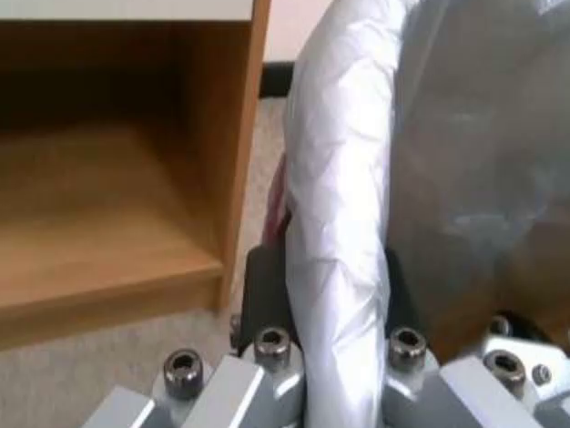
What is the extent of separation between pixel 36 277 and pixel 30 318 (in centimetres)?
4.0

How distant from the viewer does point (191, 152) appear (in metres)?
0.555

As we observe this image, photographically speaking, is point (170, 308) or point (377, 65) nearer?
point (377, 65)

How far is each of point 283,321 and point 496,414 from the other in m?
0.051

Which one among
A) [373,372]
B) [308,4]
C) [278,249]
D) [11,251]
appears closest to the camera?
[373,372]

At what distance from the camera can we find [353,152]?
112mm

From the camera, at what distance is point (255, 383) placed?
87mm

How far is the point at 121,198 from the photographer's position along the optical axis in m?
0.493

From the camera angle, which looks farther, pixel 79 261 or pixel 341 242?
pixel 79 261

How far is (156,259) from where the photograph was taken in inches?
17.86

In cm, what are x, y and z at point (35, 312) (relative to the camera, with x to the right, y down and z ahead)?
(-24.8, 7.4, 43.0)

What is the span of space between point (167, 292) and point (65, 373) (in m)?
0.120

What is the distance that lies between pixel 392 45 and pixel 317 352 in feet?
0.219

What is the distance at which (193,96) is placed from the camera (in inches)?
20.78

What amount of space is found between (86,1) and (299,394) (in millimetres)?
239

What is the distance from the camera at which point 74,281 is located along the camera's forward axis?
0.422m

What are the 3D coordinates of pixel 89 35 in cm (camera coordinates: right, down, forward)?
(-26.4, -18.0, 59.3)

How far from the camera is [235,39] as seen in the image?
0.363 metres

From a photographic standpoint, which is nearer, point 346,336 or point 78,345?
point 346,336

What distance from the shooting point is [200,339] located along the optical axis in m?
0.495

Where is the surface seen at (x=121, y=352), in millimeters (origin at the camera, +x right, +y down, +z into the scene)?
(-176, 112, 470)

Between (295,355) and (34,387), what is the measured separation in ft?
1.401

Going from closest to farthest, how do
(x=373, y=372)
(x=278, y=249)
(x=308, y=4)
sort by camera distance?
(x=373, y=372) < (x=278, y=249) < (x=308, y=4)
